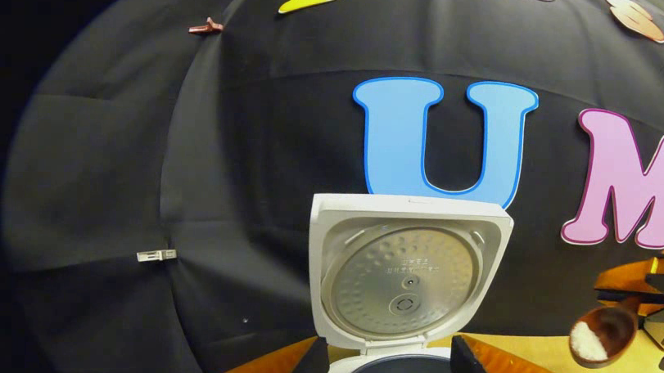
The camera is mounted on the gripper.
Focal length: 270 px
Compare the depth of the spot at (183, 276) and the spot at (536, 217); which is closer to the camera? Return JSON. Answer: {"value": "spot at (536, 217)"}
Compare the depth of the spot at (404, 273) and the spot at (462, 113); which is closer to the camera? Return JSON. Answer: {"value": "spot at (404, 273)"}
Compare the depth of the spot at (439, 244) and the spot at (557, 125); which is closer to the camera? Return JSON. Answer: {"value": "spot at (439, 244)"}
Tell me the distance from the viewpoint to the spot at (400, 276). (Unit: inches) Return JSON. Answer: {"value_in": 11}
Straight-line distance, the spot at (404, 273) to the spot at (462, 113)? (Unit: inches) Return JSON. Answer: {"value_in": 13}
